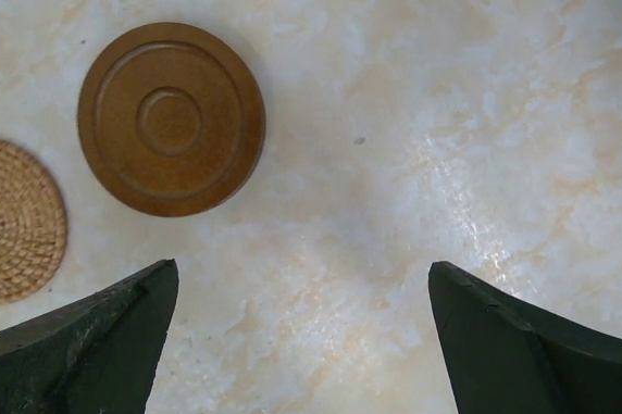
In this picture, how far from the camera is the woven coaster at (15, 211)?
0.26 meters
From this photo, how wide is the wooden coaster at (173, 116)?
0.11 meters
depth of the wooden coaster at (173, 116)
0.24 meters
